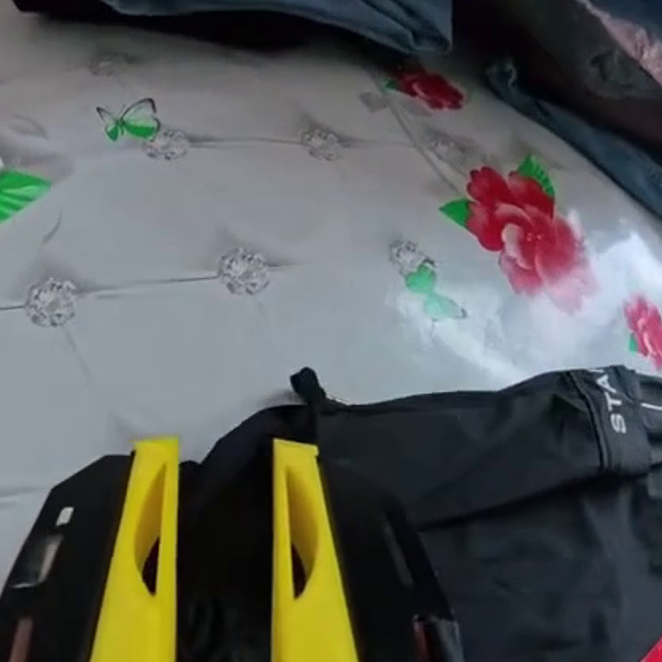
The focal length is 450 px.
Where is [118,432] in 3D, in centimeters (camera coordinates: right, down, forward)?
(-12.6, 5.7, 23.9)

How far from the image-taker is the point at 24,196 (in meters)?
0.28

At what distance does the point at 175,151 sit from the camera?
0.33m

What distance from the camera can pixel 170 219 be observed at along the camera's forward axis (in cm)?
30.5

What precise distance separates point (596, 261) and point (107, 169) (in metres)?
0.47

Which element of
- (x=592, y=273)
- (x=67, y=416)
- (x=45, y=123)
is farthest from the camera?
(x=592, y=273)

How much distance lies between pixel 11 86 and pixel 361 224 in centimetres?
33.5

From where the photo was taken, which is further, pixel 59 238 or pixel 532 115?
pixel 532 115

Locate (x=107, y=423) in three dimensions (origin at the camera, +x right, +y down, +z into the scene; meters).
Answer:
(-0.133, 0.051, 0.239)

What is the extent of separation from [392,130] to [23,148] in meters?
0.32

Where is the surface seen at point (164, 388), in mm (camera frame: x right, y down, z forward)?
(-101, 33, 258)

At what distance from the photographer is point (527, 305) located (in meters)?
0.38

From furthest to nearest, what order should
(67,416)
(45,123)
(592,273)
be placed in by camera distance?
1. (592,273)
2. (45,123)
3. (67,416)

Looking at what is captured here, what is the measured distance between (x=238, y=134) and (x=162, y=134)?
2.42 inches

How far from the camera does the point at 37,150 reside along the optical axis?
0.972 feet

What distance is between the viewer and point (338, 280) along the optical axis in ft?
1.07

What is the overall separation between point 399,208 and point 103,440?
288mm

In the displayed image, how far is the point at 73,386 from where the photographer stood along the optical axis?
0.789 feet

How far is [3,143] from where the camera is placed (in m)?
0.29

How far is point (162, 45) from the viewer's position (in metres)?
0.38

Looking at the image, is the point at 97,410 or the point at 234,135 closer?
the point at 97,410

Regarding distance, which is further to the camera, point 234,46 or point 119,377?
point 234,46

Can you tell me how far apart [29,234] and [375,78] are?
0.36m
